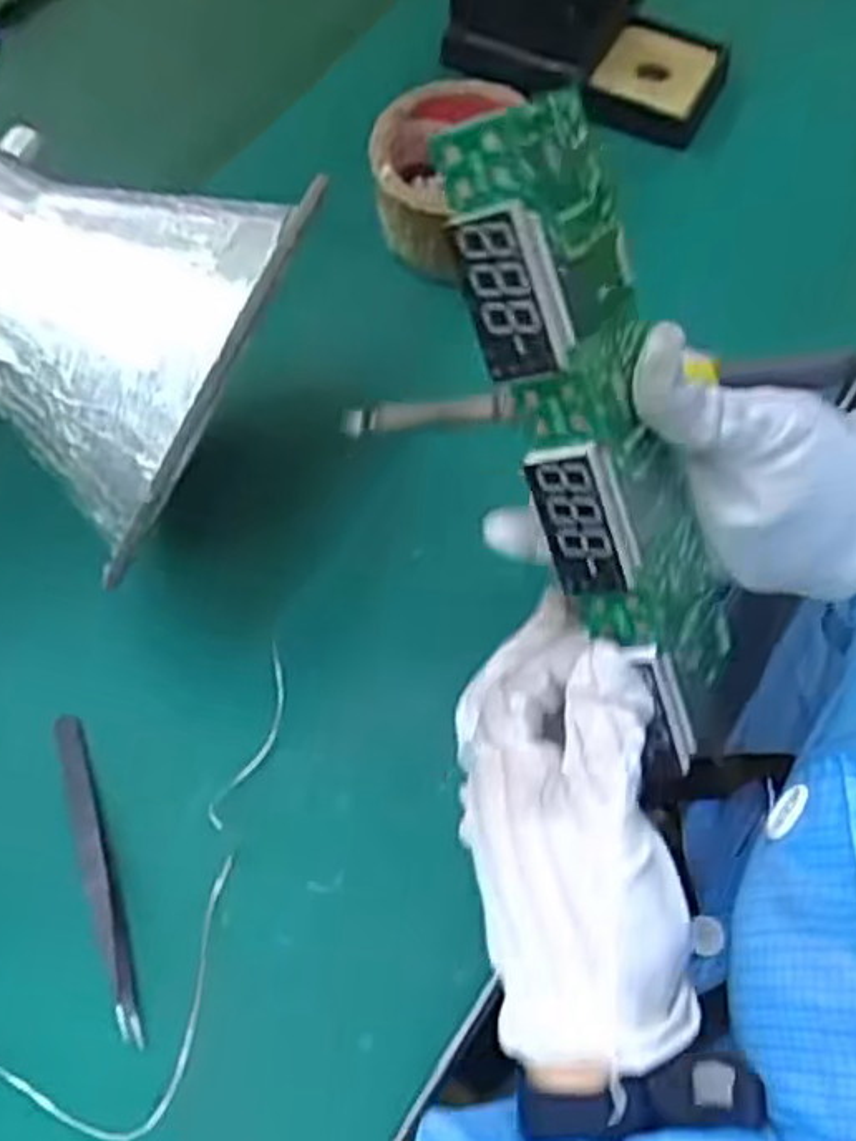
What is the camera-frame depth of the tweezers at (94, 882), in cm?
41.1
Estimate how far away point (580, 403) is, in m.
0.332
